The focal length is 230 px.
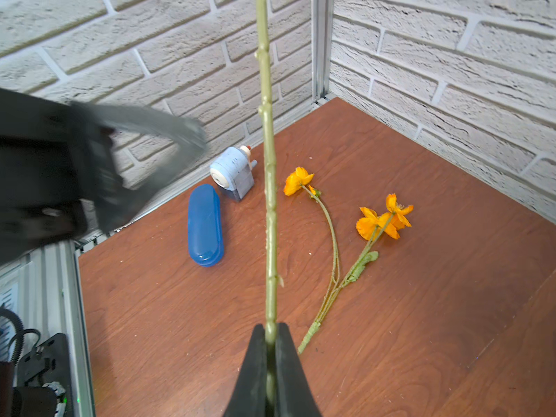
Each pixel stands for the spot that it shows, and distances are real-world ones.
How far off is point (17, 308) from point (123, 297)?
211 millimetres

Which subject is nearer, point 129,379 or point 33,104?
point 33,104

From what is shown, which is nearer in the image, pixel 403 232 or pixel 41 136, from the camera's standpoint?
pixel 41 136

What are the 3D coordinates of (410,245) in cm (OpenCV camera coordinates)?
(21.7, 5.6, 39.5)

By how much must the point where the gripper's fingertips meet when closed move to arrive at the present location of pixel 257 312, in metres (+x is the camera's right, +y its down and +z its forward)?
(-0.028, 0.104, 0.272)

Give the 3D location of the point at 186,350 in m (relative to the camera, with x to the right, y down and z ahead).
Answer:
(-0.139, 0.201, 0.352)

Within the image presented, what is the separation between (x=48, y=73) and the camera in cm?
33.6

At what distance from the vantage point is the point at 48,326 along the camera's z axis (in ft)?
1.288

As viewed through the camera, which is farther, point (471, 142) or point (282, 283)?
point (471, 142)

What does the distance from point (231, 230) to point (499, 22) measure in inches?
19.94

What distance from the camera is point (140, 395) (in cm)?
32.9

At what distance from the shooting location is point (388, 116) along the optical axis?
56.3 cm

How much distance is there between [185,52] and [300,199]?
1.118ft

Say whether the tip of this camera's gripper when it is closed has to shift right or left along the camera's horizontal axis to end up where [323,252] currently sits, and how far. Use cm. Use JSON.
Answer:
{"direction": "right", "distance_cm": 8.0}

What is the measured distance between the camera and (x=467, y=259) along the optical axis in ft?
1.221

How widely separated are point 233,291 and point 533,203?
20.93 inches

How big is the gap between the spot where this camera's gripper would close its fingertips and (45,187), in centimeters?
12.5

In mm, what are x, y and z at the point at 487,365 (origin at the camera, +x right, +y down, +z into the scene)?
(258, 181, 302)

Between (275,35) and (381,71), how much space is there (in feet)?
0.807

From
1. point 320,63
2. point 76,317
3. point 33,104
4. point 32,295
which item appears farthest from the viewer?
point 320,63

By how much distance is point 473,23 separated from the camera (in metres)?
0.358

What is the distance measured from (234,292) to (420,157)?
441 millimetres

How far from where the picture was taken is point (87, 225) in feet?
0.416

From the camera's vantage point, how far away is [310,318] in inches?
13.95

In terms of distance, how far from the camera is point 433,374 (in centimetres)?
30.3

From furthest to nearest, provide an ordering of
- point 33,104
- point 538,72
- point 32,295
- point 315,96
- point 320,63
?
1. point 315,96
2. point 320,63
3. point 32,295
4. point 538,72
5. point 33,104

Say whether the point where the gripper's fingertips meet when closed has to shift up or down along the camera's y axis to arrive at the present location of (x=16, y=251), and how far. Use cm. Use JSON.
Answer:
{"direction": "up", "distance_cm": 3.2}
